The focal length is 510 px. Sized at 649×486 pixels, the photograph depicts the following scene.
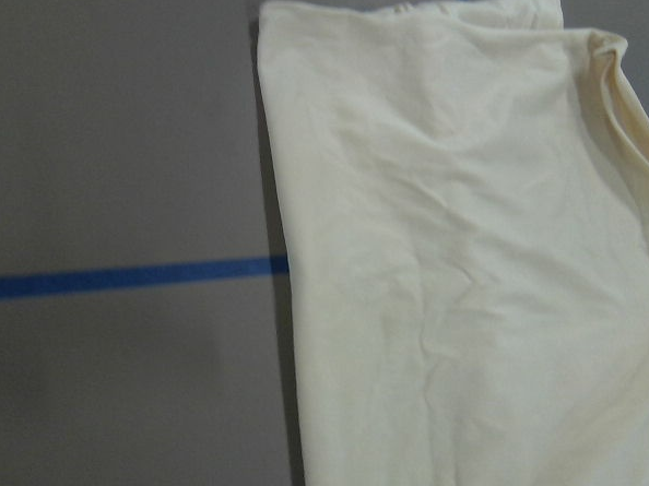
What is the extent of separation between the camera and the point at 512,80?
1.093 ft

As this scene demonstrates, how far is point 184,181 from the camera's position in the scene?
0.821 ft

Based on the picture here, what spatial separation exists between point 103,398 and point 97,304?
0.133 ft

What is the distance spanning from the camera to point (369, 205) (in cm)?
27.5

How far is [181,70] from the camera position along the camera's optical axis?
0.26 meters

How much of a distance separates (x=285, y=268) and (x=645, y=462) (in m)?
0.26

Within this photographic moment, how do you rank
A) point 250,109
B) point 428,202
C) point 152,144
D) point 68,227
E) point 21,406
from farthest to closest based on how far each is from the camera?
point 428,202 > point 250,109 > point 152,144 > point 68,227 > point 21,406

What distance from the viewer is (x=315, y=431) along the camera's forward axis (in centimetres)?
23.9

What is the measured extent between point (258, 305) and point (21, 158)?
0.12 metres

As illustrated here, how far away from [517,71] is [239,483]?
11.68 inches

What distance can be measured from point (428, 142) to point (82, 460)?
0.758ft

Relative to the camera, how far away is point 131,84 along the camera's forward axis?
0.826ft

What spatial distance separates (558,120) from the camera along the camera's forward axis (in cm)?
34.7

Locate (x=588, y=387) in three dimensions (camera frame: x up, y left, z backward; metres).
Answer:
(-0.086, -0.158, -0.302)

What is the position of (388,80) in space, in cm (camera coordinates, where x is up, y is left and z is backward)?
(9.4, -3.7, -29.3)

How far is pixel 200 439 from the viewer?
0.747ft

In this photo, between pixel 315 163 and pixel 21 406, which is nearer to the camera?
pixel 21 406

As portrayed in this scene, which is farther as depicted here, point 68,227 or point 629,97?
point 629,97

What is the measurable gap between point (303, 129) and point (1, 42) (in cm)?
14.6

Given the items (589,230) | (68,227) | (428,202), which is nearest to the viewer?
(68,227)

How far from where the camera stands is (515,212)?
312 millimetres

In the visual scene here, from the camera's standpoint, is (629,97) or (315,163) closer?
(315,163)

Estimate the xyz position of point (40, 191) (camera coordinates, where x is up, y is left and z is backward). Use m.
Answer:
(0.023, 0.126, -0.227)
